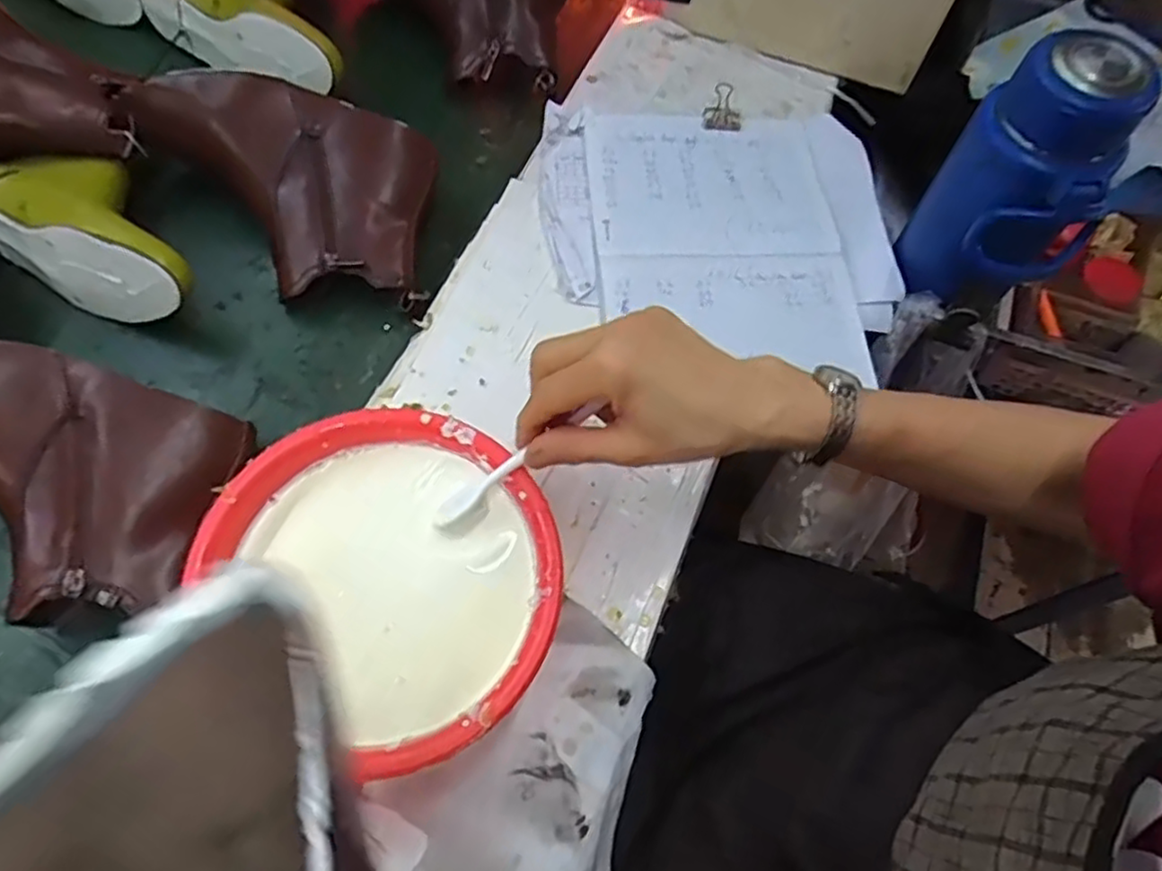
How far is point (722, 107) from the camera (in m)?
0.610
